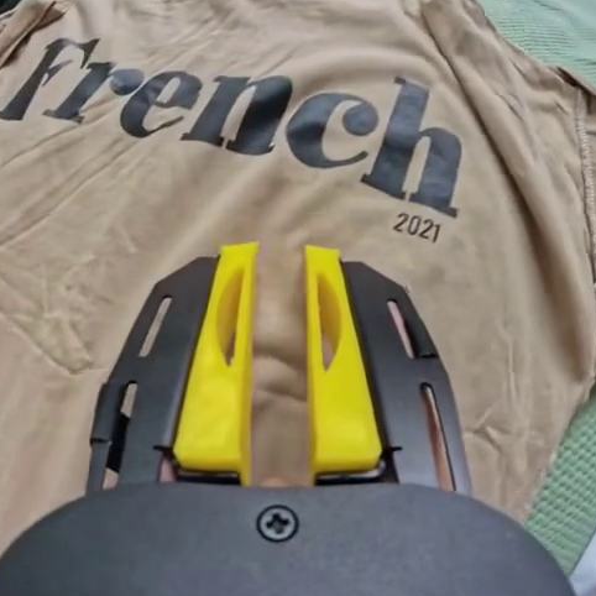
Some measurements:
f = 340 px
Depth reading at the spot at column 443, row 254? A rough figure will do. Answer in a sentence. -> In camera coordinates, the spot at column 443, row 254 has a depth of 179 mm.
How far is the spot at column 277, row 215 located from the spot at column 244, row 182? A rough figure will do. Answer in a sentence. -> Going straight from the spot at column 277, row 215 to the spot at column 244, row 182 covers 29 mm.
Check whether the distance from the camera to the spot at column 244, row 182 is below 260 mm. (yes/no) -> Yes.
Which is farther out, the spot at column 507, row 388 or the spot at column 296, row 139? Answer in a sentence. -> As for the spot at column 507, row 388 and the spot at column 296, row 139, the farther away is the spot at column 296, row 139.
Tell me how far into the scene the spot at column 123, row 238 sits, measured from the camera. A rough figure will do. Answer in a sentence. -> The scene depth at the spot at column 123, row 238 is 180 mm.
